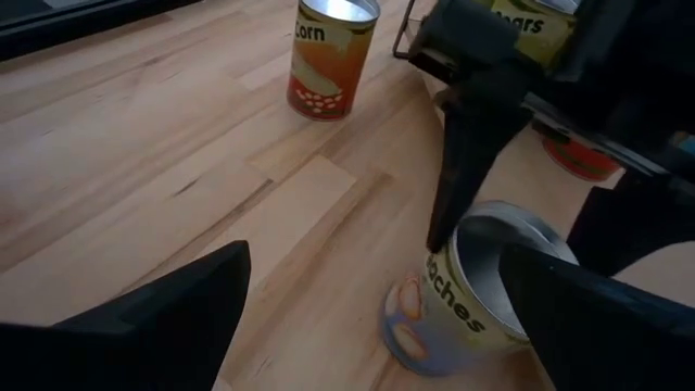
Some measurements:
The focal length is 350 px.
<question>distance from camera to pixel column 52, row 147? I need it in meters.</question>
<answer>Roughly 0.254 m from the viewpoint.</answer>
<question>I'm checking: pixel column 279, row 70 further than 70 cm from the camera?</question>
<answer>No.</answer>
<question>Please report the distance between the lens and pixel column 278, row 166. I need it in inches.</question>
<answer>That's 11.6 in.</answer>
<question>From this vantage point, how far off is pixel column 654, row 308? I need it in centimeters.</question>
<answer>Roughly 6.5 cm from the viewpoint.</answer>
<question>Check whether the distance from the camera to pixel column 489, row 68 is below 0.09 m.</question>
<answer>No.</answer>
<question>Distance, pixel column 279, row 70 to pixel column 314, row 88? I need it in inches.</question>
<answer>My estimate is 3.3 in.</answer>
